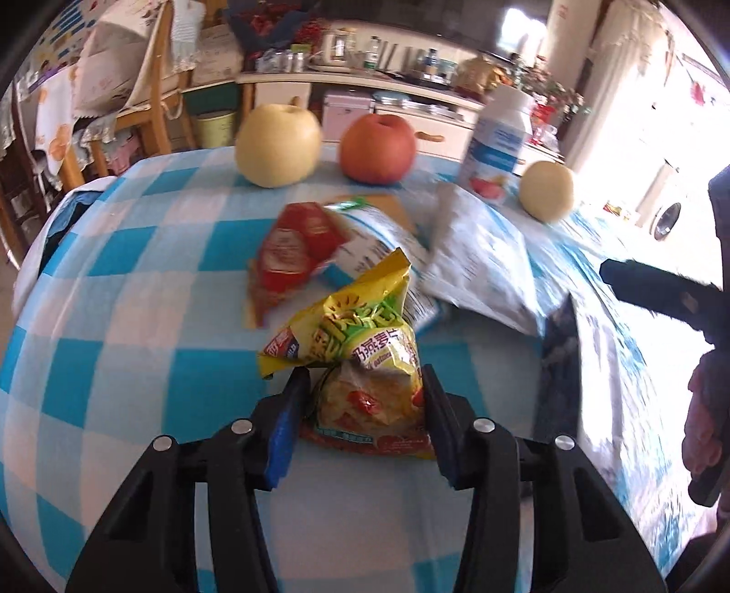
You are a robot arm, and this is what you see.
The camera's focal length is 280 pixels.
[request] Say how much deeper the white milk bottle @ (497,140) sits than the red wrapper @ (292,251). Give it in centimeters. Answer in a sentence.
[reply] How much farther the white milk bottle @ (497,140) is than the red wrapper @ (292,251) from the camera: 6.0 cm.
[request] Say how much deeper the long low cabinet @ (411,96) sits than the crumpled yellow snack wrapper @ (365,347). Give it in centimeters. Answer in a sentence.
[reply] How much farther the long low cabinet @ (411,96) is than the crumpled yellow snack wrapper @ (365,347) from the camera: 99.7 cm.
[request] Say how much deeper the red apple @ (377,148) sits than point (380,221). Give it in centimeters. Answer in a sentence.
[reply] How much farther the red apple @ (377,148) is than point (380,221) from the camera: 5.4 cm.
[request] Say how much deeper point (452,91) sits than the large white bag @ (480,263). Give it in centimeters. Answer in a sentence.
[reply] How much farther point (452,91) is than the large white bag @ (480,263) from the camera: 95.9 cm.
